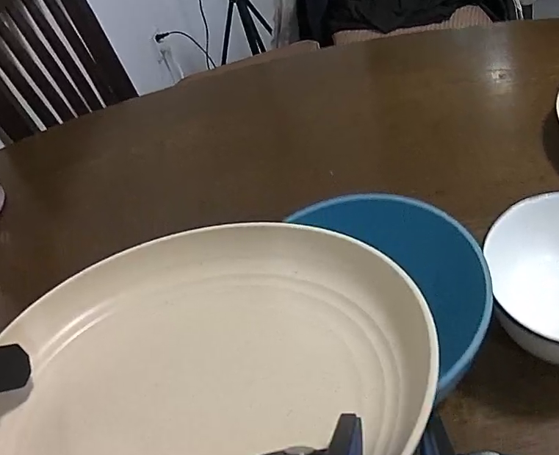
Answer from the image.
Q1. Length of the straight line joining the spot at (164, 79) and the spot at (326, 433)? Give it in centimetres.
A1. ~165.6 centimetres

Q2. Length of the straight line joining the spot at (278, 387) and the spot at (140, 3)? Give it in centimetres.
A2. ~163.7 centimetres

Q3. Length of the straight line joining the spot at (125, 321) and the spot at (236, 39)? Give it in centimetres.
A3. ~175.5 centimetres

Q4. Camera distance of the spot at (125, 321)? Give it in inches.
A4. I'd estimate 9.1 inches.

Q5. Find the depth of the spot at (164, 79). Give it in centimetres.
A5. Looks like 168.2 centimetres.

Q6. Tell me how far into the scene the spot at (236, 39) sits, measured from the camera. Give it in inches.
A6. Approximately 72.4 inches.

